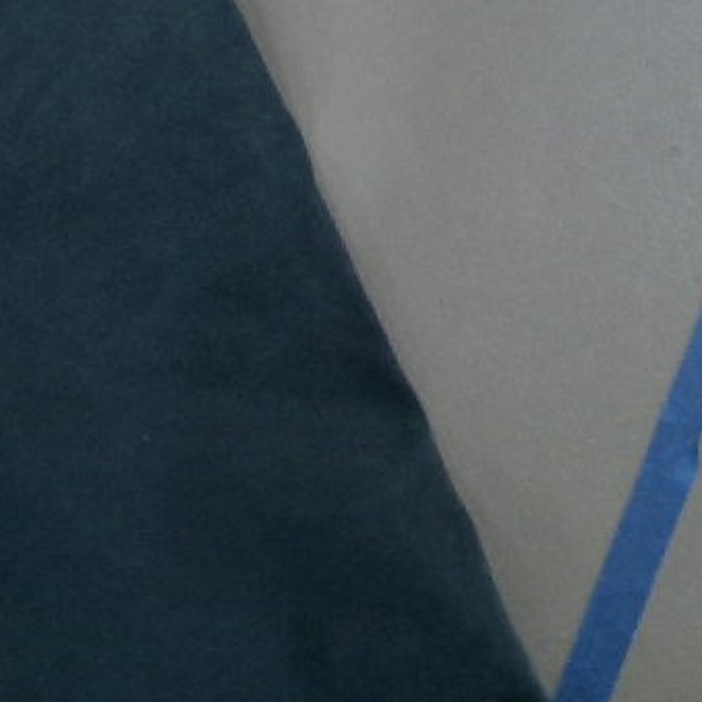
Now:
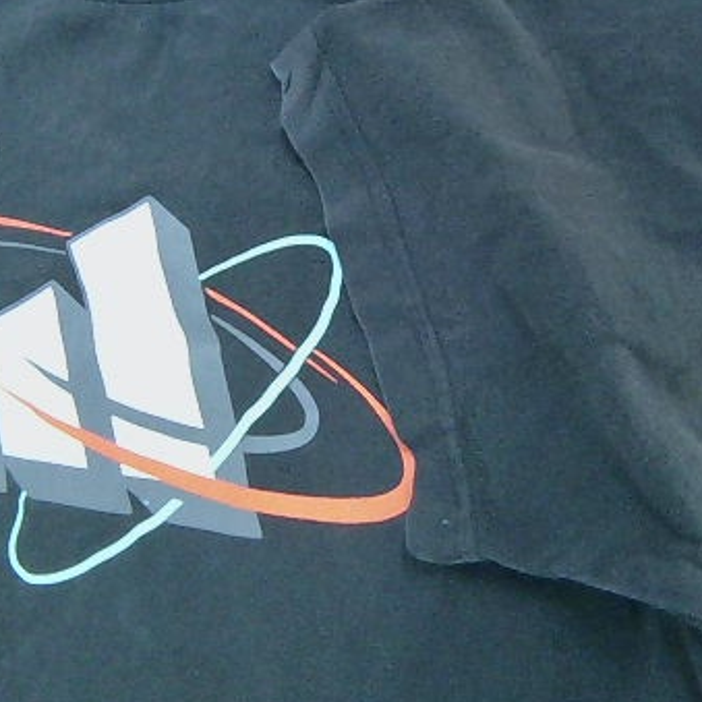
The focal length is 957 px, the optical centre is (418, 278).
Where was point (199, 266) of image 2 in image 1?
out of view
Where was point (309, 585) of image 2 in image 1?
out of view
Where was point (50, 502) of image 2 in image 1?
out of view
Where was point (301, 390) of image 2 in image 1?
out of view
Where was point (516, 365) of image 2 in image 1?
out of view
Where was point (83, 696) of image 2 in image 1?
out of view
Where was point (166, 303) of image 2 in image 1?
out of view
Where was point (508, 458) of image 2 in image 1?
out of view
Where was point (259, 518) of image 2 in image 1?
out of view
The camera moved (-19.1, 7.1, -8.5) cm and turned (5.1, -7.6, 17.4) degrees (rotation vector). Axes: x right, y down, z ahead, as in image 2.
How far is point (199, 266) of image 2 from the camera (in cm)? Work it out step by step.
In image 1: out of view, so can't triangulate
Depth by eye ≈ 34.6 cm
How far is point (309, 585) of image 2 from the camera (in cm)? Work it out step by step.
In image 1: out of view, so can't triangulate
Depth by eye ≈ 31.6 cm
